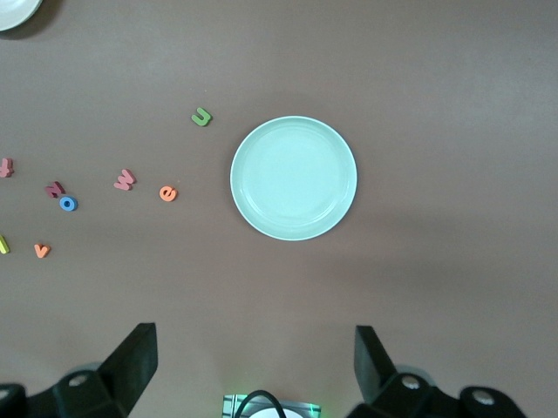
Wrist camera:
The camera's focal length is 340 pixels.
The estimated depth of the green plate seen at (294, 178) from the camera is 54.7 centimeters.
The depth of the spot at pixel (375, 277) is 59.0 centimeters.
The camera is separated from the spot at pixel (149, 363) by 14.2 centimeters.
